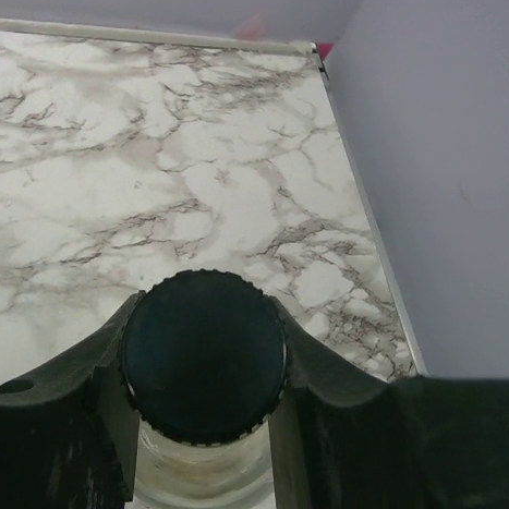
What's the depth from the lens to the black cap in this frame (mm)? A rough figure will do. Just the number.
91

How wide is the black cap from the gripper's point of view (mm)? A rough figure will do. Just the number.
35

